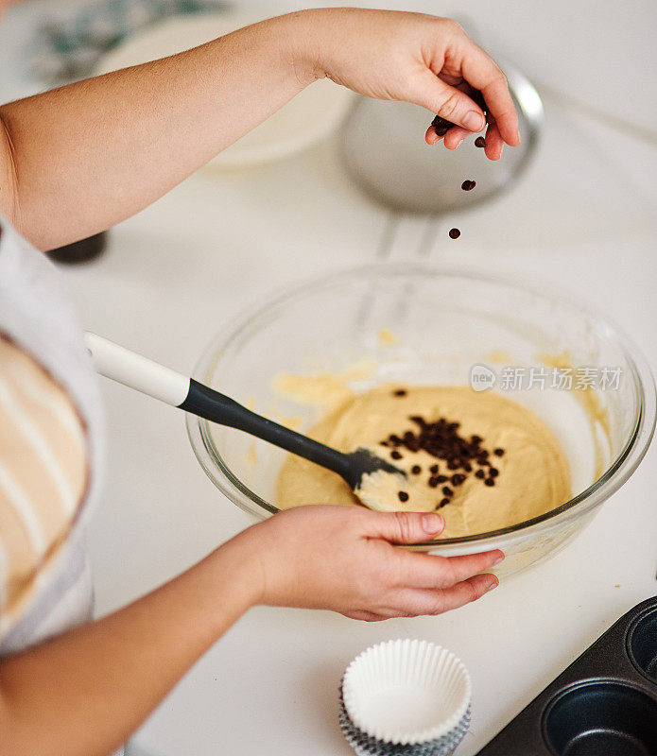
**Depth of the white cupcake liner near <406, 692> from the viewer? Use a full sentence.**
In this image, the depth of the white cupcake liner near <406, 692> is roughly 752 mm.

**Quick one: depth of the spot at pixel <11, 409>? Use a full sentence.**
The photo places the spot at pixel <11, 409> at a depth of 616 mm.

**Not the pixel distance, the real one: how far is the white cupcake liner near <406, 692> from the spatula near <224, 411>? Use a full sentence.**
The straight-line distance between the white cupcake liner near <406, 692> and the spatula near <224, 411> is 211 mm.

**Let me know the depth of the spatula. Use a full sentence.**
Relative to the camera, the spatula sits at a depth of 828 mm.

**The spot at pixel <321, 284> further away than the spot at pixel <334, 158>? (yes/no)**
no

**What depth would a depth sensor at the camera report for the spot at pixel <486, 546>? Use a full sentence.**
Looking through the camera, the spot at pixel <486, 546> is about 767 mm away.

